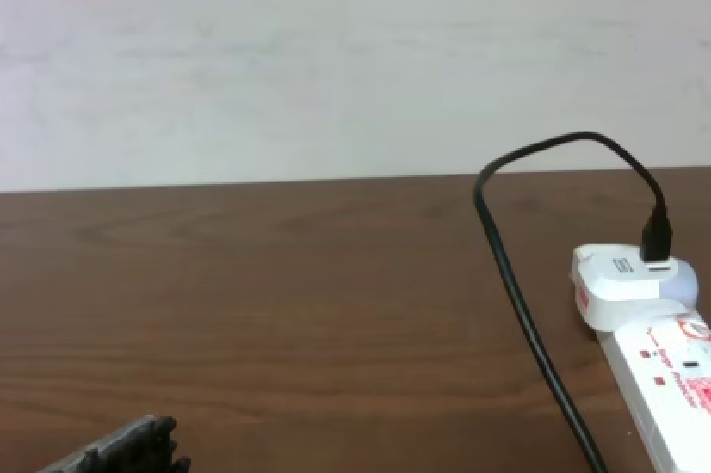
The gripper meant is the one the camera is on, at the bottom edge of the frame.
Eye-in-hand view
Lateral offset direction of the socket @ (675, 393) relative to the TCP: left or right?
right
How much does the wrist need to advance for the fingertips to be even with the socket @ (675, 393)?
6.7 inches
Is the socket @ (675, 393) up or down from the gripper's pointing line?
down
